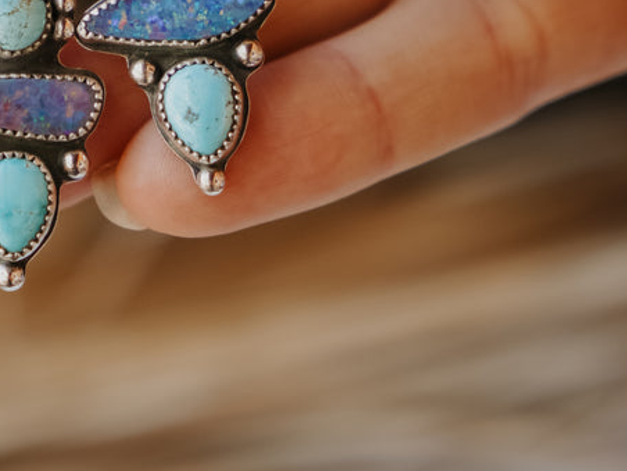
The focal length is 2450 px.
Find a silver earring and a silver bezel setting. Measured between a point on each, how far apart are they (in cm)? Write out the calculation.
Silver earring: pixel (15, 3), depth: about 25.1 cm
Silver bezel setting: pixel (165, 40), depth: about 25.1 cm
Offset across the image: about 1.6 cm
Depth offset = 25.1 - 25.1 = 0.0 cm
Distance = sqrt(offset across the image^2 + depth offset^2) = sqrt(1.6^2 + 0.0^2) = 1.6 cm
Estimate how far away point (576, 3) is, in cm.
27.4
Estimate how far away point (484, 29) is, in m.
0.266
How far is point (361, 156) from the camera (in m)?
0.255
